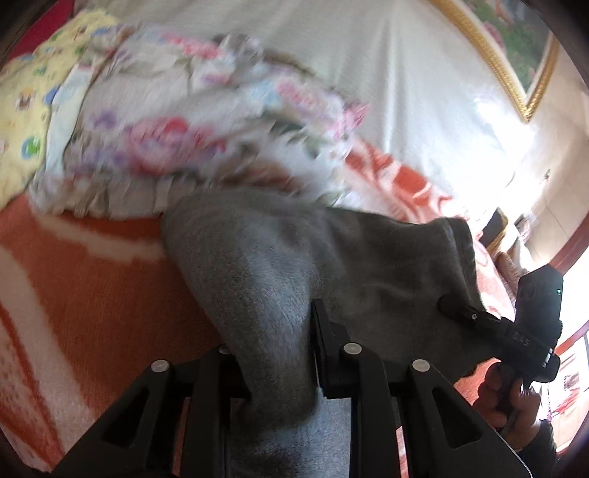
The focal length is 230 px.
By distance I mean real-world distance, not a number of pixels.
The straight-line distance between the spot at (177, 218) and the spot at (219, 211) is 1.5 inches.
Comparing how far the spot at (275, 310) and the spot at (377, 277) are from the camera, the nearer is the spot at (275, 310).
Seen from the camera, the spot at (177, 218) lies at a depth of 5.8 inches.
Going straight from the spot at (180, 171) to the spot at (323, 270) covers 6.7 inches.
